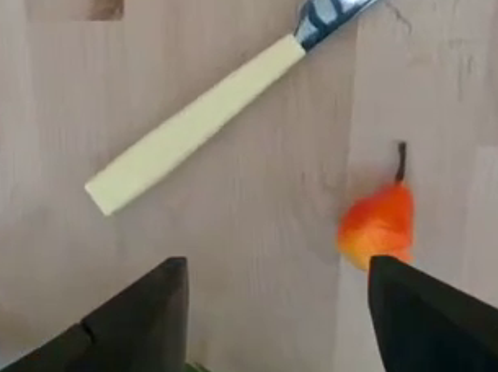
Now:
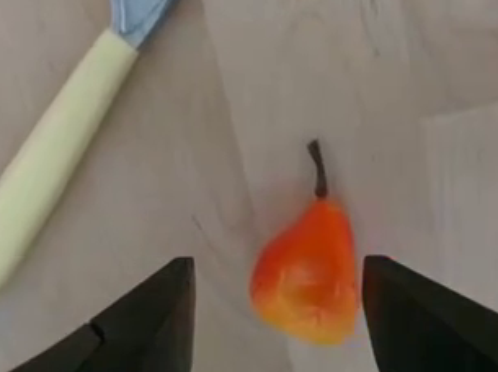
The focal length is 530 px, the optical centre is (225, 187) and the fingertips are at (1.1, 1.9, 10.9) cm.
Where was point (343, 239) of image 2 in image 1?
[408, 212]
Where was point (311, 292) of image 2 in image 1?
[384, 239]
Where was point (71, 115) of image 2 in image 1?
[240, 85]
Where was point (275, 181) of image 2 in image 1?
[368, 163]
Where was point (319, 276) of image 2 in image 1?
[391, 230]
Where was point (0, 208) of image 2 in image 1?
[169, 134]
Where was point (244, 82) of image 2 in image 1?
[367, 92]
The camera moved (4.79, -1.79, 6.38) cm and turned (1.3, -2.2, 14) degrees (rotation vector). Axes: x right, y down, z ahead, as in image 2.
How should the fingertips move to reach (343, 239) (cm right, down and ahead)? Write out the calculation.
Match in image 1: (408, 212)
Lens distortion: small
Without the rotation = (408, 212) rotated by (-1.3, 2.2, -14) degrees = (433, 176)
Parallax in x = 433 - 343 = 90 px
Pixels from centre = 433 - 225 = 208 px
Depth = (focal length * move right - pixels from centre * move ahead) / parallax = (530 * 4.79 - 208 * 6.38) / 90 = (2538.7 - 1327.04) / 90 = 1211.66 / 90 = 13.5 cm
Right of the camera = (x - centre x) * depth / focal length = (343 - 225) * 13.5 / 530 = 3.0 cm
Down from the camera = (y - centre y) * depth / focal length = (239 - 187) * 13.5 / 530 = 1.3 cm
Offset = (right, down, depth) - fingertips = (3.0, 1.3, 13.5) - (1.1, 1.9, 10.9) = (1.9, -0.6, 2.6) cm
Between the fingers? no
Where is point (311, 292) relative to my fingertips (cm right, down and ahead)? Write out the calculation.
Match in image 1: (384, 239)
Lens distortion: small
Without the rotation = (384, 239) rotated by (-1.3, 2.2, -14) degrees = (416, 209)
Parallax in x = 416 - 311 = 105 px
Pixels from centre = 416 - 225 = 191 px
Depth = (focal length * move right - pixels from centre * move ahead) / parallax = (530 * 4.79 - 191 * 6.38) / 105 = (2538.7 - 1218.58) / 105 = 1320.12 / 105 = 12.6 cm
Right of the camera = (x - centre x) * depth / focal length = (311 - 225) * 12.6 / 530 = 2.0 cm
Down from the camera = (y - centre y) * depth / focal length = (292 - 187) * 12.6 / 530 = 2.5 cm
Offset = (right, down, depth) - fingertips = (2.0, 2.5, 12.6) - (1.1, 1.9, 10.9) = (0.9, 0.6, 1.7) cm
Between the fingers? maybe
